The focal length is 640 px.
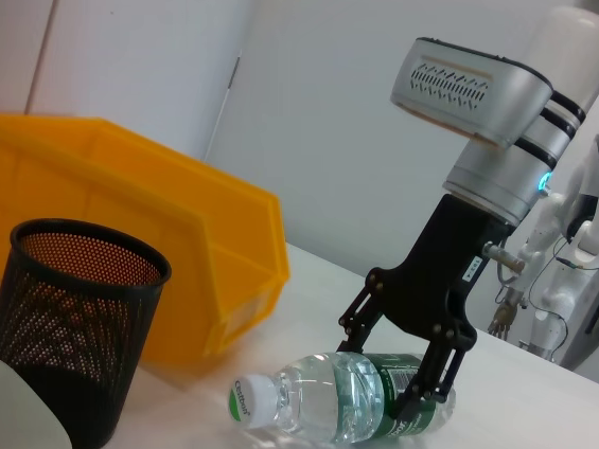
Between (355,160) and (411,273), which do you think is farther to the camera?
(355,160)

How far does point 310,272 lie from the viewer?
2.560 ft

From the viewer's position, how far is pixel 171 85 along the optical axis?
738 millimetres

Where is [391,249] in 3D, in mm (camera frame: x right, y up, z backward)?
(123, -33, -860)

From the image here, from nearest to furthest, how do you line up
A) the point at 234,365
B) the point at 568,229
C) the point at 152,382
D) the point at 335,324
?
the point at 152,382, the point at 234,365, the point at 335,324, the point at 568,229

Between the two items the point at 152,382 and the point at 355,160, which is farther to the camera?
the point at 355,160

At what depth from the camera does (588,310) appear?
1912mm

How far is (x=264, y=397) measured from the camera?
392 mm

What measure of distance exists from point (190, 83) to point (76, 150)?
10.01 inches

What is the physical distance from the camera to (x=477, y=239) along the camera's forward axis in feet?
1.421

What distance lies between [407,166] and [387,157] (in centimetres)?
2.9

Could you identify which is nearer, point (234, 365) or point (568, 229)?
point (234, 365)

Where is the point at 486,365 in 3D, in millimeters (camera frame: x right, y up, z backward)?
(198, -151, -690)

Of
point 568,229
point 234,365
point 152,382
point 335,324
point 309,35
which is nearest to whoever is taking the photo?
point 152,382

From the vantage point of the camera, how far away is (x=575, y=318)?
192.7 cm

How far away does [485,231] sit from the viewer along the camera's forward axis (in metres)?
0.433

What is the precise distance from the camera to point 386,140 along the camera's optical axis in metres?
0.845

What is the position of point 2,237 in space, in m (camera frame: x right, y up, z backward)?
(-0.218, -0.010, -0.476)

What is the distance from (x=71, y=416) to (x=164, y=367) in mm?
127

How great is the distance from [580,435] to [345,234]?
1.256ft

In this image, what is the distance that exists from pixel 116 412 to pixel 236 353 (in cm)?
16.8

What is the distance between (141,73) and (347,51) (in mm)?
294

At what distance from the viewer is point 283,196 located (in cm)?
89.4
